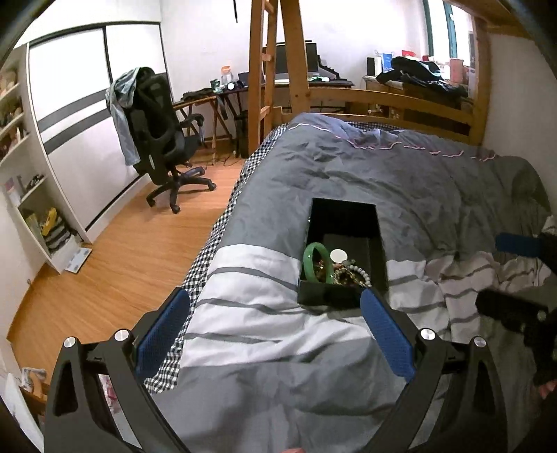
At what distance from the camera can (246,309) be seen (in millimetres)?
261

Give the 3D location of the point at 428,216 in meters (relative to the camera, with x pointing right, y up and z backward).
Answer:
(0.347, 0.035, -0.404)

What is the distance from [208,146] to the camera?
229.7 centimetres

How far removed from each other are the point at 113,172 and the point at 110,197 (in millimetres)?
239

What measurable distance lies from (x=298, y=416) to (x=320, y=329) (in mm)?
117

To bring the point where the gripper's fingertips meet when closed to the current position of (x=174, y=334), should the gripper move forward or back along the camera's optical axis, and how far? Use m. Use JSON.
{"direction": "back", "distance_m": 0.043}

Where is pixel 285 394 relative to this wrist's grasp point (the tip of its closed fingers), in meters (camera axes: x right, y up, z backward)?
(0.009, -0.116, -0.027)

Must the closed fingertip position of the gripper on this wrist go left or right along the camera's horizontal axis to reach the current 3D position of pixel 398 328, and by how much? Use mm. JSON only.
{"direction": "right", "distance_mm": 50}

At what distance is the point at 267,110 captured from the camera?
2.992 feet

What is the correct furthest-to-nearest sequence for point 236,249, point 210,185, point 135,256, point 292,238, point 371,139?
point 210,185
point 135,256
point 371,139
point 292,238
point 236,249

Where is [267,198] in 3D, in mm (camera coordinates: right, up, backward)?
(-18, 65, -419)

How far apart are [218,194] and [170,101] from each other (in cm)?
79.4

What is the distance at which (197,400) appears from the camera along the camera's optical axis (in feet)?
0.418

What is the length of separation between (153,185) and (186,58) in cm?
159.2

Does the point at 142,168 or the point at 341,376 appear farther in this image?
the point at 142,168

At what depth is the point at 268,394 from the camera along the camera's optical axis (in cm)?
15.5

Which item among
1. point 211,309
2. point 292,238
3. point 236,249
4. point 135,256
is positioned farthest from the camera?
point 135,256

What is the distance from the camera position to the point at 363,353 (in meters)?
0.194

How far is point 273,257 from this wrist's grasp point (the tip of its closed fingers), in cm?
19.3

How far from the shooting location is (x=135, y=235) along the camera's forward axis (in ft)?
4.402

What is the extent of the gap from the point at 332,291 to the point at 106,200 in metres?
2.120

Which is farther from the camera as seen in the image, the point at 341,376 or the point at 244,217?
the point at 244,217

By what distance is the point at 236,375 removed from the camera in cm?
16.1

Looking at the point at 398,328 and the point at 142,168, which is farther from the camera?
the point at 142,168

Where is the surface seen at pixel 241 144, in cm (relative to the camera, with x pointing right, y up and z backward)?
(-35.9, 90.5, -206.7)

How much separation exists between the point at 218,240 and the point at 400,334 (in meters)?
0.474

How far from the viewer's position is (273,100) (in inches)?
37.74
